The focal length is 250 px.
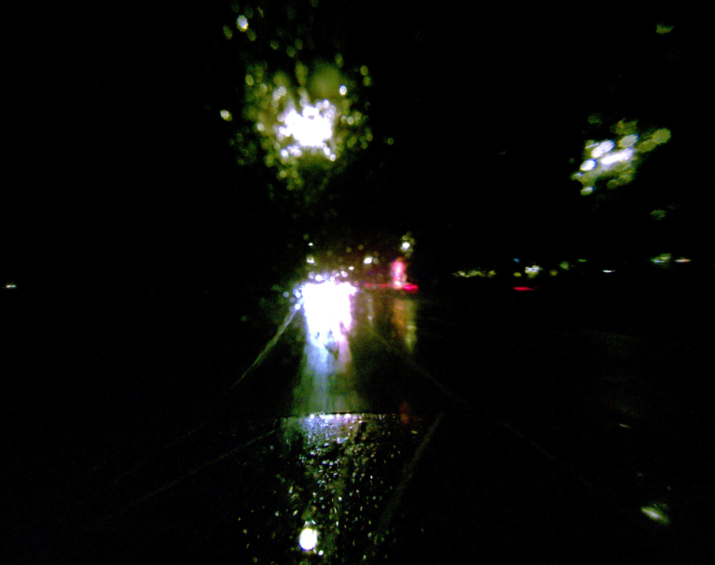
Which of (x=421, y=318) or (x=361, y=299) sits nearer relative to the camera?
(x=421, y=318)

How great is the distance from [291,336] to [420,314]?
682 centimetres

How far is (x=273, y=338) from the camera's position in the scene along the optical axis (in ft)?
25.1

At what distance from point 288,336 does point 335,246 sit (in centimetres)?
2926

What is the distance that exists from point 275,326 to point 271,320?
1.89 m

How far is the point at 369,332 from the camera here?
28.7 feet

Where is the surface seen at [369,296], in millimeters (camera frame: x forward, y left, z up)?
(29417, -1215, -1359)

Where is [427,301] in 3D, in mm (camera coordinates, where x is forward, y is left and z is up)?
(18563, -5083, -1159)

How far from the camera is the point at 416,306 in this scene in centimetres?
1669

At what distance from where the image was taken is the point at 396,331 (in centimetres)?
864

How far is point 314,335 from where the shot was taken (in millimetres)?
8546

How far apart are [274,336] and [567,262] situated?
2714 cm

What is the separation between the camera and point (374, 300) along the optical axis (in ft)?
79.4

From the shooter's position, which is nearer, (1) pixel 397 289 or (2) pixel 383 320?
(2) pixel 383 320

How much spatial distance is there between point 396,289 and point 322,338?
23109 mm

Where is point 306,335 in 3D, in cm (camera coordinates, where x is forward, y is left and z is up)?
(880, 184, -174)

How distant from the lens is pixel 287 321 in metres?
11.0

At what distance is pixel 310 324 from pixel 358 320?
221 centimetres

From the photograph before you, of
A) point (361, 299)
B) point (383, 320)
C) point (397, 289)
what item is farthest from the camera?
point (397, 289)

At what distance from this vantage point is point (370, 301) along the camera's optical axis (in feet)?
70.7

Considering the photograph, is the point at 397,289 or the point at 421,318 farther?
the point at 397,289

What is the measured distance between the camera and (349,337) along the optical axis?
25.9 ft

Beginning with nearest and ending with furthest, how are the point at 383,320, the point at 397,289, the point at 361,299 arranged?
the point at 383,320 → the point at 361,299 → the point at 397,289
